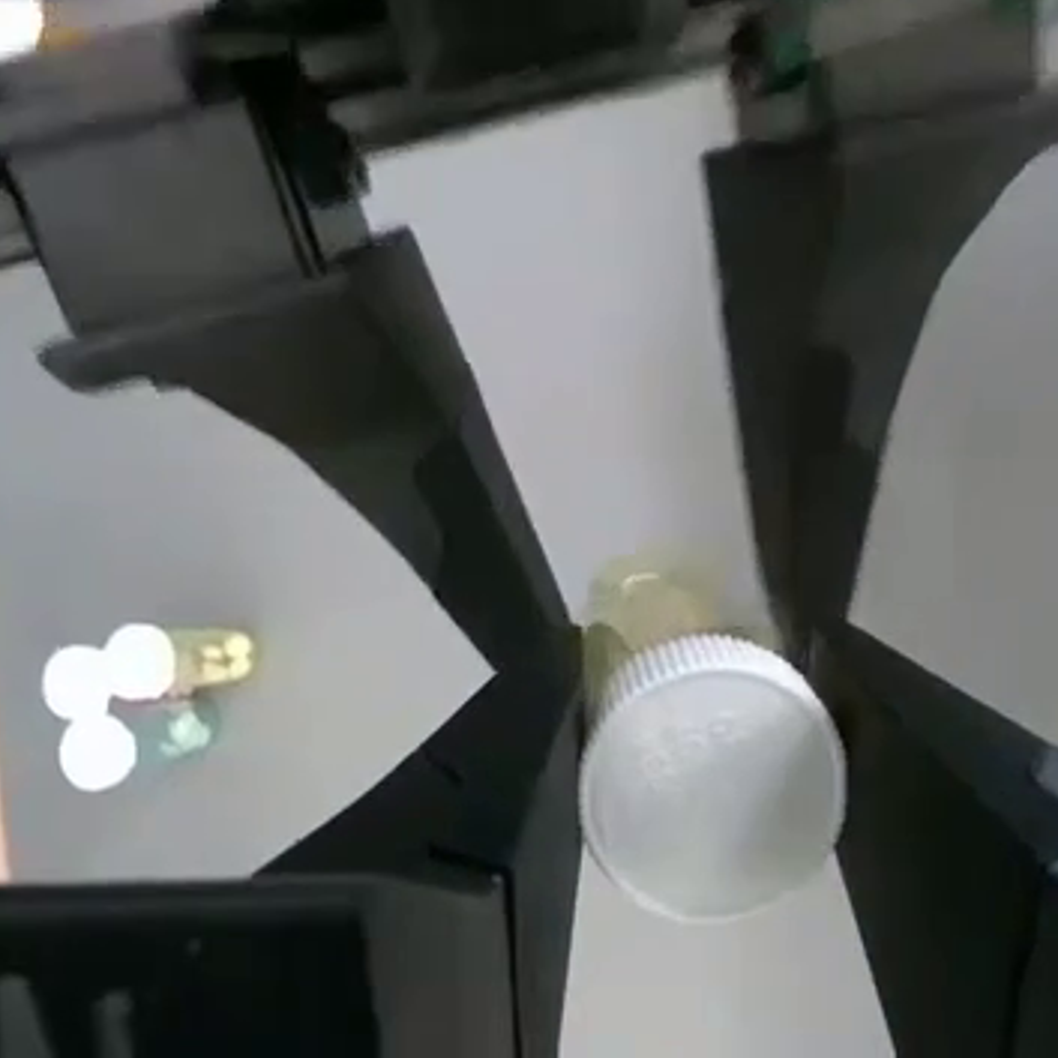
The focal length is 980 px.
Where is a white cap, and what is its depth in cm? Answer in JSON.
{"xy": [711, 699], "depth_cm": 9.1}
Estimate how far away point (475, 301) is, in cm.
40.3
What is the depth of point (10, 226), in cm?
9.8
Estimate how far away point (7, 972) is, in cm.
3.5
